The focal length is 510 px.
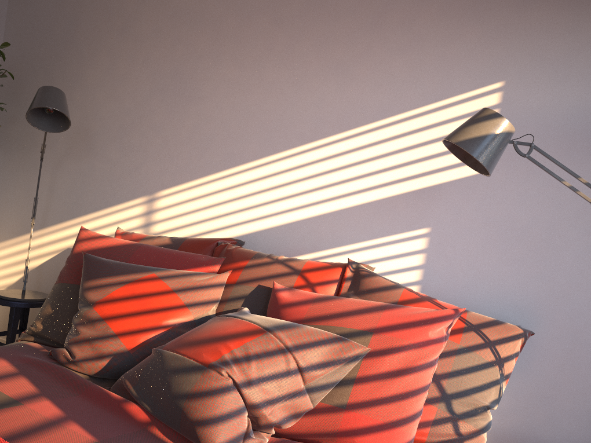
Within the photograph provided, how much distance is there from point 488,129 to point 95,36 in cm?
258

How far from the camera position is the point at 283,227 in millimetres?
2554

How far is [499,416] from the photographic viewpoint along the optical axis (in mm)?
2056

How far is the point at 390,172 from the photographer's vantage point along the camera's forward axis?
234cm

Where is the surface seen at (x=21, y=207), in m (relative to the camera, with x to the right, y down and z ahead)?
(-1.81, -0.09, 3.41)

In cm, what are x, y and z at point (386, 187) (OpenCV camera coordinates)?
(41, -15, 234)

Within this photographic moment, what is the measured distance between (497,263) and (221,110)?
1.59 metres

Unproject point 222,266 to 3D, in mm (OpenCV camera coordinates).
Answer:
(-332, 205, 2315)

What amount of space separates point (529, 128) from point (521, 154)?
54 cm

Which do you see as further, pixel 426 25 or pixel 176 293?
pixel 426 25

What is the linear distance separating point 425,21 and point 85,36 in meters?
2.11

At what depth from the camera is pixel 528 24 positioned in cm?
214

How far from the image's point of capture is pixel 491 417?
1.74 meters

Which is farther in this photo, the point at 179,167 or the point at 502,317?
the point at 179,167

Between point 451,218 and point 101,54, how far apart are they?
7.63 feet

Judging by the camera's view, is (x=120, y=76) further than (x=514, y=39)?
Yes

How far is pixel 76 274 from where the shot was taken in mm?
2216

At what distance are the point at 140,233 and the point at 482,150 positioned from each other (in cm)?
202

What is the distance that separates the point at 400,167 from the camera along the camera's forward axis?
91.3 inches

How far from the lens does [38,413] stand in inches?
53.1

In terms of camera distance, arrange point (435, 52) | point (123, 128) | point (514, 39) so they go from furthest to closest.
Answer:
point (123, 128), point (435, 52), point (514, 39)

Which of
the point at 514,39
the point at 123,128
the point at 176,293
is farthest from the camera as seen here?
the point at 123,128

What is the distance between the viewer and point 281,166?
8.48 feet
